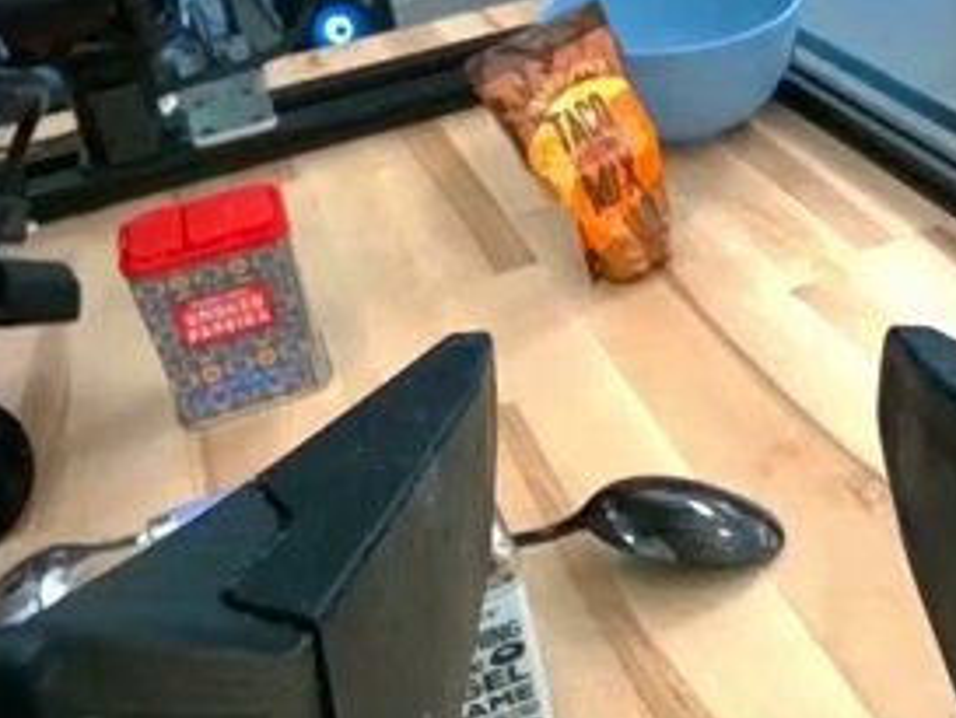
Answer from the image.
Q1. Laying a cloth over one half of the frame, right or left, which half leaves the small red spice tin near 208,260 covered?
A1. left

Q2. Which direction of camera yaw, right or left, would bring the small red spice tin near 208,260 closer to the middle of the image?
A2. left

